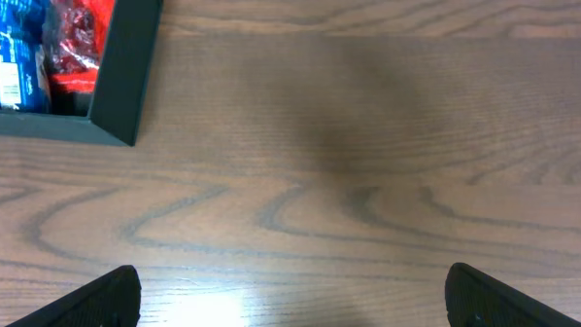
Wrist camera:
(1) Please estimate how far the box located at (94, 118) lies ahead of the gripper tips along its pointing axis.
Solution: 18.3 centimeters
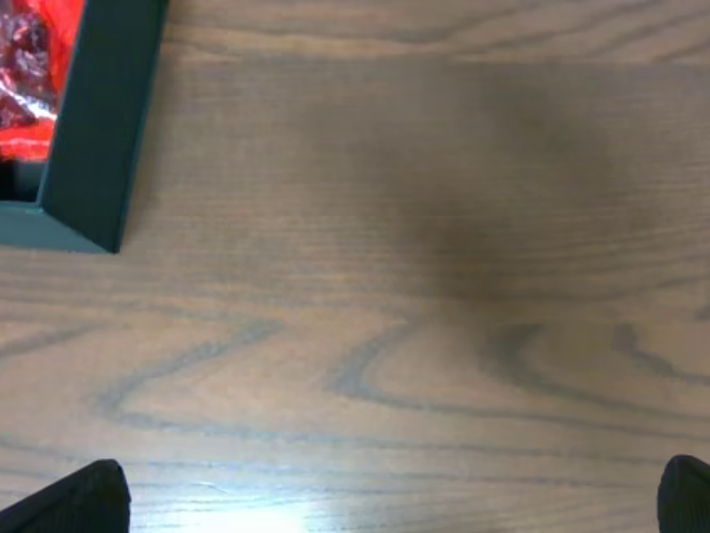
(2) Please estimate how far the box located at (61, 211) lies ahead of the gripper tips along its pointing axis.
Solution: 19.2 centimeters
